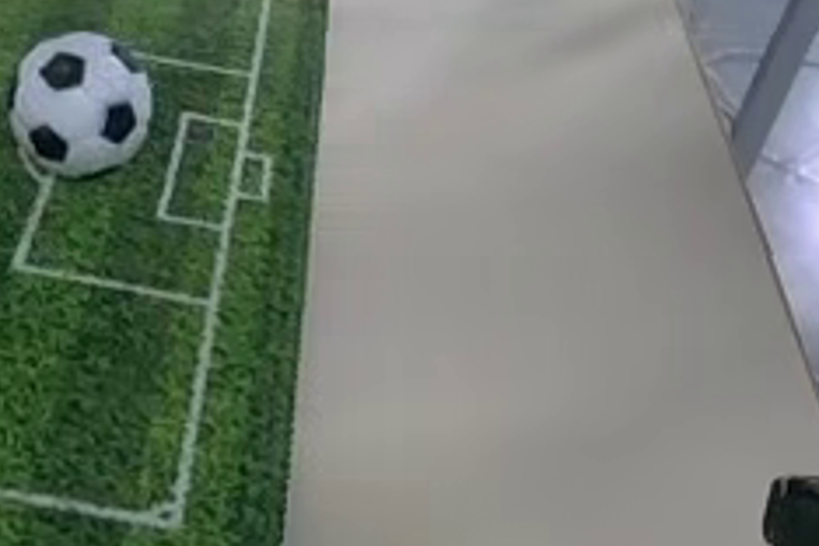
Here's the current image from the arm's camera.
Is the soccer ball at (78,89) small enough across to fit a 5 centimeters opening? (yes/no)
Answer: Yes.
